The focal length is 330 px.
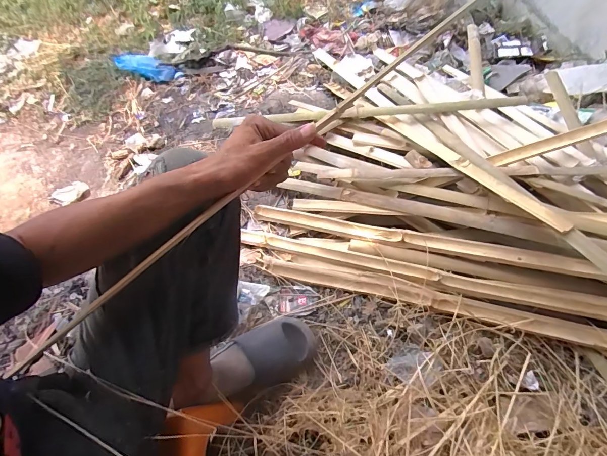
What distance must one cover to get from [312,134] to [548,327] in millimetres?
672

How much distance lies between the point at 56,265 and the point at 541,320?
0.852 meters

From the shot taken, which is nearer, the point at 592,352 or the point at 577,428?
the point at 577,428

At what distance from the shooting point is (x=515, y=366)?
2.199 ft

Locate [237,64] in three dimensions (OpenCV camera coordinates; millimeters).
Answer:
(-255, -627, 1261)

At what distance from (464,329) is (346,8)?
1.370m

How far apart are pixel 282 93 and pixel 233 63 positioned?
9.91 inches

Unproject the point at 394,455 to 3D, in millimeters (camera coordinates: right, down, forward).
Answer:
(157, 392, 568)

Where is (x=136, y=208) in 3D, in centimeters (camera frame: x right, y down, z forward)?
(-18.9, -2.2, 37.1)

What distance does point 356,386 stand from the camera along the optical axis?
68.2 cm

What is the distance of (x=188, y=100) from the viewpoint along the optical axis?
1188mm

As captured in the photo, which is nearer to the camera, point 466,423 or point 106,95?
point 466,423

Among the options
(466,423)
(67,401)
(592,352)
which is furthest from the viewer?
(592,352)

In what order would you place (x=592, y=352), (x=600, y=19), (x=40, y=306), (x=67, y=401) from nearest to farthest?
(x=67, y=401) → (x=592, y=352) → (x=40, y=306) → (x=600, y=19)

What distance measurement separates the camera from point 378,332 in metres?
0.730

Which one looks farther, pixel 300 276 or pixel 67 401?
pixel 300 276

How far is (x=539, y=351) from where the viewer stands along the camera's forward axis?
2.300ft

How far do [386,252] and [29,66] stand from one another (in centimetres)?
148.5

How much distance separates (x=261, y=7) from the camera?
1421 millimetres

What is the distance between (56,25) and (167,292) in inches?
61.60

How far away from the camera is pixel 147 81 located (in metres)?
1.207

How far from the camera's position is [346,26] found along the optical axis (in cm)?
136.6

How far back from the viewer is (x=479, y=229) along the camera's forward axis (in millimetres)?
735
